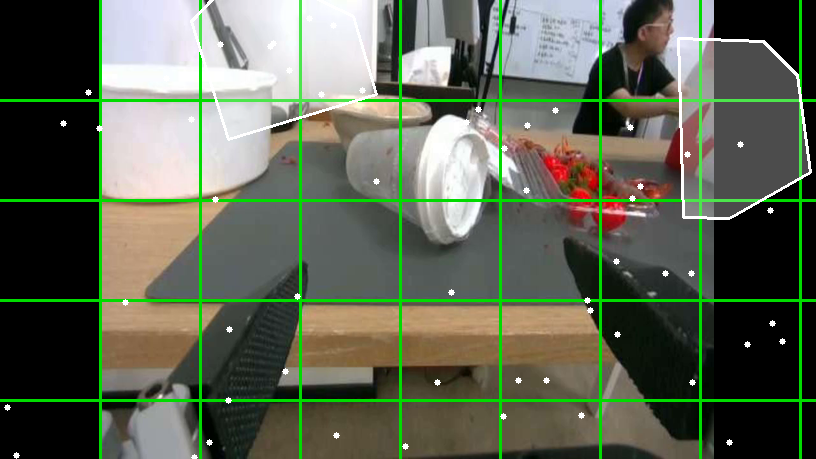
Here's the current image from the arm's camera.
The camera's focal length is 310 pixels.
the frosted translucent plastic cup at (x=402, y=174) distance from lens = 0.273 m
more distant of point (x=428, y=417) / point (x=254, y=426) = Point (x=428, y=417)
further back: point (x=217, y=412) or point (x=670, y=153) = Point (x=670, y=153)
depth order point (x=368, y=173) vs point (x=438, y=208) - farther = Point (x=368, y=173)
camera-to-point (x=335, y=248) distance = 0.294 m
